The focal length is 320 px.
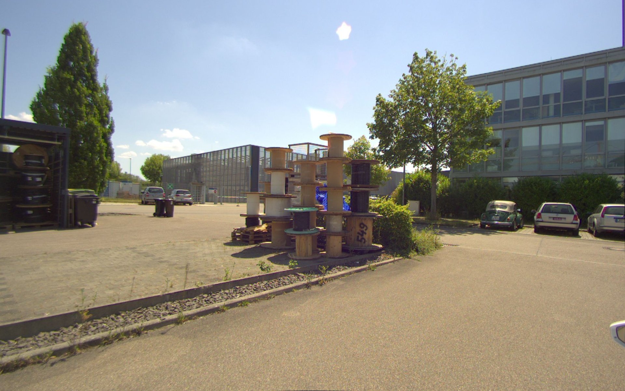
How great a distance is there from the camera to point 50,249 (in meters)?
7.35

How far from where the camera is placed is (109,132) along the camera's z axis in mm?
17048

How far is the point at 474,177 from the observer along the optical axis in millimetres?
22808

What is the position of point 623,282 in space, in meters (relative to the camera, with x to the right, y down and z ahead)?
(5.77, 1.51, 6.00)

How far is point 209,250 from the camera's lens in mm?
7695

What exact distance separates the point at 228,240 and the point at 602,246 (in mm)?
12544

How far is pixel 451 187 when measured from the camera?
941 inches

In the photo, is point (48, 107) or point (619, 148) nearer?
point (48, 107)

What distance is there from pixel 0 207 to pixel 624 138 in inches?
1294

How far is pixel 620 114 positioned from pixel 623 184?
4469 millimetres

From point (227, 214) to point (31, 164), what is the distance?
9378 millimetres

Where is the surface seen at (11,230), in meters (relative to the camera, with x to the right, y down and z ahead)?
(-9.77, 1.02, 10.32)

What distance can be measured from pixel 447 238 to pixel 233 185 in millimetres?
46240

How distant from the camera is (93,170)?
52.5ft

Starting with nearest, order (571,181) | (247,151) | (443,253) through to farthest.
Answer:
1. (443,253)
2. (571,181)
3. (247,151)

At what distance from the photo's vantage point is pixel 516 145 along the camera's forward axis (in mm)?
24456

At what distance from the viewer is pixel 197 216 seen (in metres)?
16.8

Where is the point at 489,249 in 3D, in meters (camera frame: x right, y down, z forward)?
(5.14, 1.45, 9.41)

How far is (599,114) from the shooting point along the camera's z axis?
21.6m

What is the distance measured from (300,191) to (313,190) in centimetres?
80

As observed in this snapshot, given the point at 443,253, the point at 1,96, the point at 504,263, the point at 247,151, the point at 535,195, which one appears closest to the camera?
the point at 504,263

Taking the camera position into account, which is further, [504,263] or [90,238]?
[90,238]
